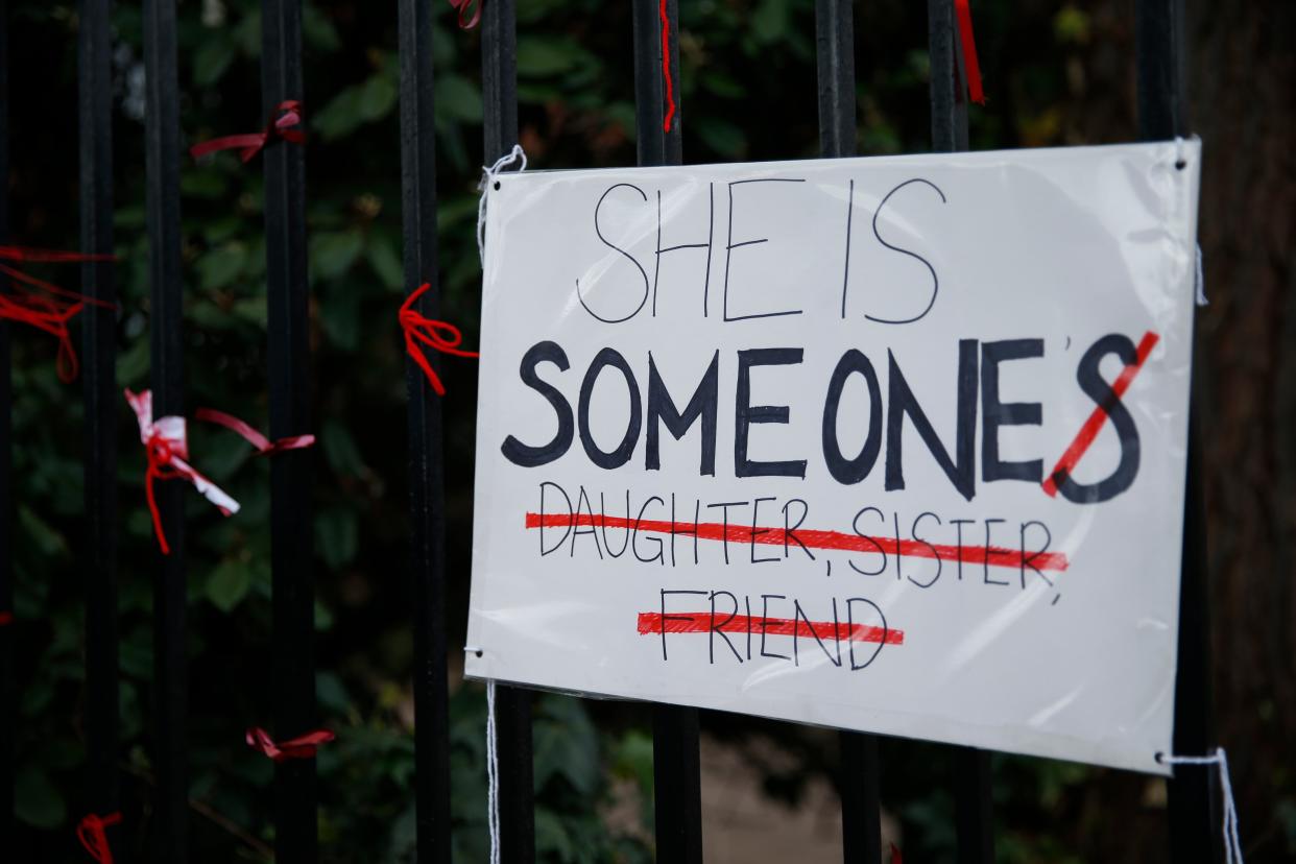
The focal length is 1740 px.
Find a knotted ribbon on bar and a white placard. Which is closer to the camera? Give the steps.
Knotted ribbon on bar: pixel (170, 460), depth ~ 112.6 cm
White placard: pixel (845, 441), depth ~ 92.9 cm
Comparison: 92.9 < 112.6
Closer: white placard
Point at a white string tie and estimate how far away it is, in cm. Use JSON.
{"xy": [482, 201], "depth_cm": 104.4}
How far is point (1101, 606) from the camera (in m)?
0.87
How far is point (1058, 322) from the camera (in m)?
0.88
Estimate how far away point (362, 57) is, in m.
1.55
